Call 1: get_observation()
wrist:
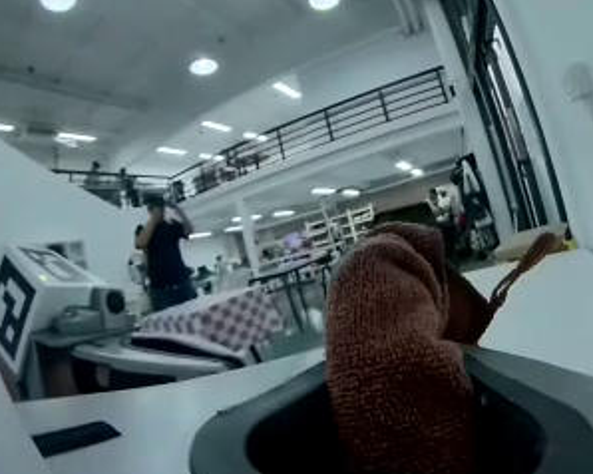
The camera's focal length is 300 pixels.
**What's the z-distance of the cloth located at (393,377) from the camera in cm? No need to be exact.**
7

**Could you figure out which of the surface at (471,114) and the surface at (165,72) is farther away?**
surface at (165,72)

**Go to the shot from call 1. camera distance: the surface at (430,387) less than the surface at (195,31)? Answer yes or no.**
Yes.

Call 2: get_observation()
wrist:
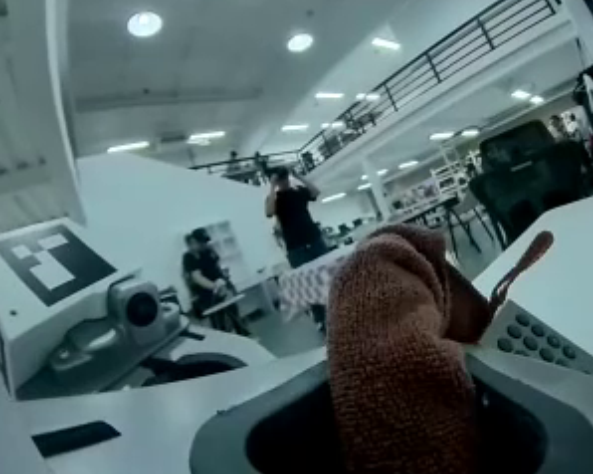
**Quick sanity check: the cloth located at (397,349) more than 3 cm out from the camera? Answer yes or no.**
Yes.

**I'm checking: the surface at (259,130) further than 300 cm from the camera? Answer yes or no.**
Yes.

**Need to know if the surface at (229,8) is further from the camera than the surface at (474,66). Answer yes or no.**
Yes.

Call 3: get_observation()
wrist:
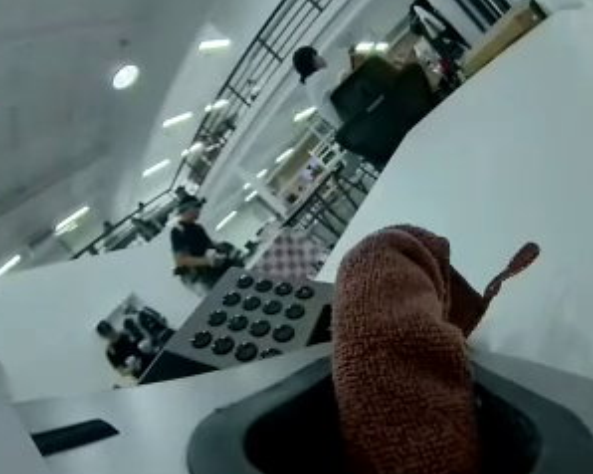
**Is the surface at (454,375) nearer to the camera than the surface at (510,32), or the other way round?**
surface at (454,375)

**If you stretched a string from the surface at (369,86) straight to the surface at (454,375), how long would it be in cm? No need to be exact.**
132

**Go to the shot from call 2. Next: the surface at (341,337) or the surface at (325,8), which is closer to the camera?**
surface at (341,337)

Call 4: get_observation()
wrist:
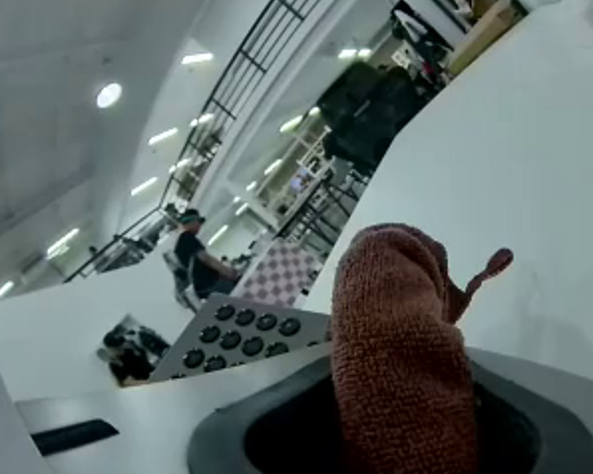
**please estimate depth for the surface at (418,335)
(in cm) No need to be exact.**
7

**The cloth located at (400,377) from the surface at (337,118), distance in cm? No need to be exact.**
138

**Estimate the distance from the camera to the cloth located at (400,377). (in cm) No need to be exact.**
6

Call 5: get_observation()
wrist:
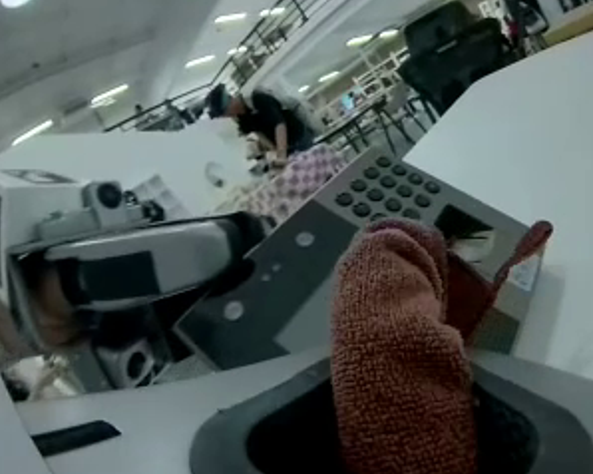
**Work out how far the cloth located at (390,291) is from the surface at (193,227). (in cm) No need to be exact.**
9

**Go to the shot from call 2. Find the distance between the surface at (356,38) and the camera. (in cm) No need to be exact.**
513

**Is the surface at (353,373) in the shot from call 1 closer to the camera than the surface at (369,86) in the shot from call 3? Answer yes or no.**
Yes.

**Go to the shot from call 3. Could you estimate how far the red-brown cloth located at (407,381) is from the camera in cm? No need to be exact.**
6

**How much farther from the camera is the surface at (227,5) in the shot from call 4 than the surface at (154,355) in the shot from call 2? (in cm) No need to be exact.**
455

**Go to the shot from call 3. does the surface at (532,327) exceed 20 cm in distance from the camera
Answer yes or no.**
No.

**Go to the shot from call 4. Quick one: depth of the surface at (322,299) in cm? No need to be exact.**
42

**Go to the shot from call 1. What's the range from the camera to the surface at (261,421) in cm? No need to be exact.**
7

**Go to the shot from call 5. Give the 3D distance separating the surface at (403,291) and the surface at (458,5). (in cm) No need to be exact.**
143

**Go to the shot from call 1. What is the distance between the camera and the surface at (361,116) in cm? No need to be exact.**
545

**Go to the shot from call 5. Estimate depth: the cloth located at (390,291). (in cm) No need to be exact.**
7

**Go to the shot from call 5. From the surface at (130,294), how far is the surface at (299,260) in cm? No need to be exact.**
8

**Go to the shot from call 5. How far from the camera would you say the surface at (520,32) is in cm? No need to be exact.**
250

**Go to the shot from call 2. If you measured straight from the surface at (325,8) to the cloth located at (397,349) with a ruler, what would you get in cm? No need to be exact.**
653

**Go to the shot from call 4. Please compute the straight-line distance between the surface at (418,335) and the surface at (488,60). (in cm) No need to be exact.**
76

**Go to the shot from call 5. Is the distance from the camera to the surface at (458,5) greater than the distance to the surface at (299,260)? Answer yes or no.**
Yes.

